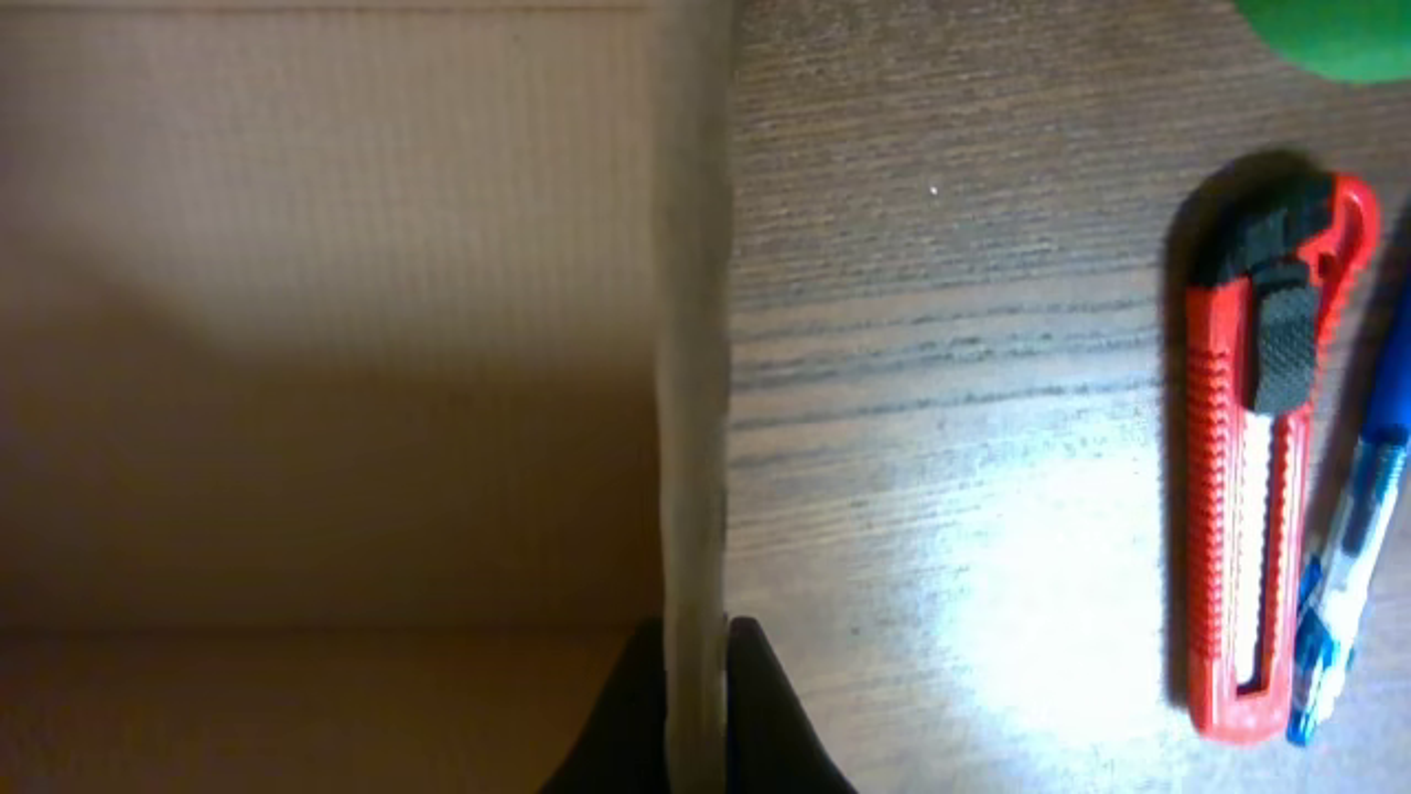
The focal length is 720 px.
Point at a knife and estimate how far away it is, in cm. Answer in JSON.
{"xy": [1257, 466], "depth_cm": 17.4}
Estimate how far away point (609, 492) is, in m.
0.171
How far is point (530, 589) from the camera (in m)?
0.177
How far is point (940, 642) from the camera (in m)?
0.185
